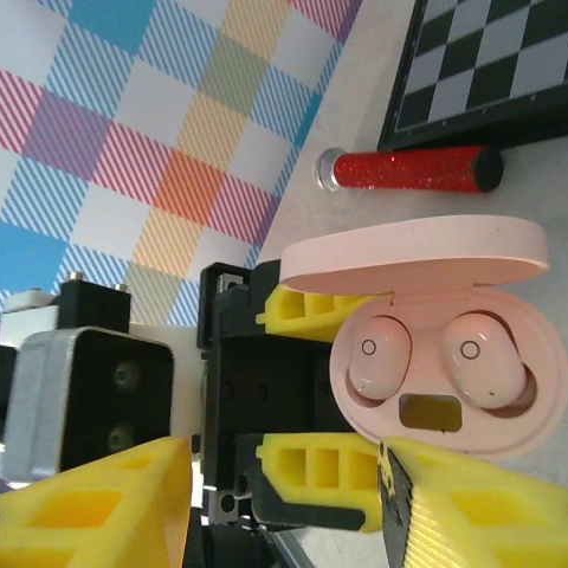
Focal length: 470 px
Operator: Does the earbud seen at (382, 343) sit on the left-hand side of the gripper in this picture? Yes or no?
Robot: No.
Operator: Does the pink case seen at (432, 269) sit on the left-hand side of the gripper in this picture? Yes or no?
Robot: No.
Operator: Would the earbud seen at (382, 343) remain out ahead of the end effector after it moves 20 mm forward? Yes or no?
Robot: Yes.
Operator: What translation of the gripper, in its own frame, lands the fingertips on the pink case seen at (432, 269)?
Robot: 29 mm to the right / 35 mm up / 16 mm forward.
